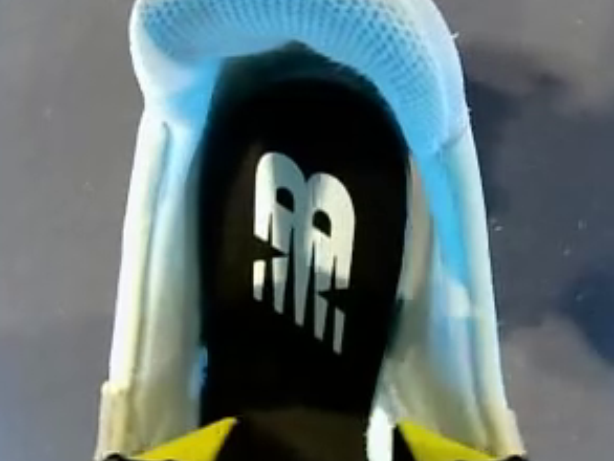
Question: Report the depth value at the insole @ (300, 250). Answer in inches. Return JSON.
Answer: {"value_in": 5.1}

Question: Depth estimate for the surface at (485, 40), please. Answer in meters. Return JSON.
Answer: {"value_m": 0.152}

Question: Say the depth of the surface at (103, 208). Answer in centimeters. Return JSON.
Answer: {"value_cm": 17.2}

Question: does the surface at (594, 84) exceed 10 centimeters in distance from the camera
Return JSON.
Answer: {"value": true}

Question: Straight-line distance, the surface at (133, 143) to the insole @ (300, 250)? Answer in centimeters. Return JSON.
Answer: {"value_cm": 8.8}

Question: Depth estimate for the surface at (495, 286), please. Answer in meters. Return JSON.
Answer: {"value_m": 0.164}

